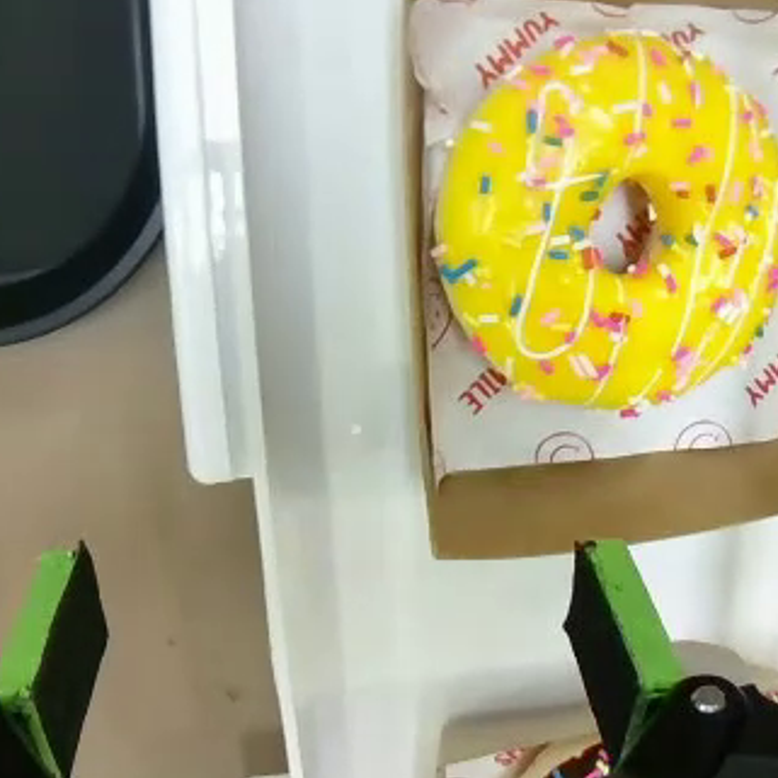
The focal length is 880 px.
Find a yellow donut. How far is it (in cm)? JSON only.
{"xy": [614, 110], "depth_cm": 18.9}
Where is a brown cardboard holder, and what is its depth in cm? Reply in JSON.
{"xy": [531, 510], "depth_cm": 22.2}
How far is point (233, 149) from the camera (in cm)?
20.0
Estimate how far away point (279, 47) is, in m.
0.210
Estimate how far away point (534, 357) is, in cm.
20.3
